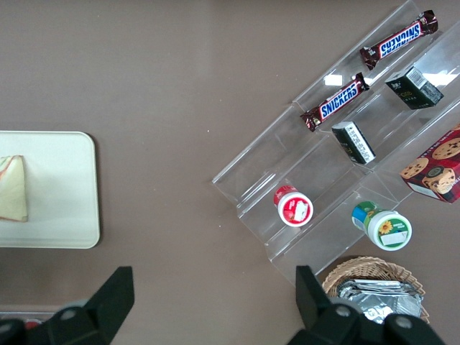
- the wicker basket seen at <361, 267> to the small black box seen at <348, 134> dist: 0.329 meters.
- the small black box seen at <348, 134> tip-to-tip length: 0.079 meters.
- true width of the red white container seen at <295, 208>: 0.045 meters.
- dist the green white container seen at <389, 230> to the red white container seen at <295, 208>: 0.122 meters.
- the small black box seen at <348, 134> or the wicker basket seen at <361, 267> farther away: The wicker basket.
